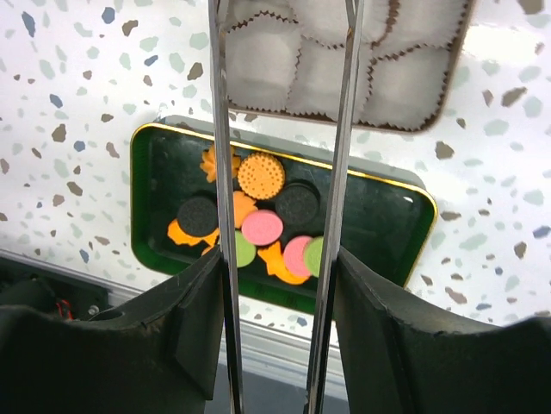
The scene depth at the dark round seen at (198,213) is 36.4 cm.
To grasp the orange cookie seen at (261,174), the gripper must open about 4.8 cm.
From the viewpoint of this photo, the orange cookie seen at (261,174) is 34.3 cm away.
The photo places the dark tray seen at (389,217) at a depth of 35.2 cm.
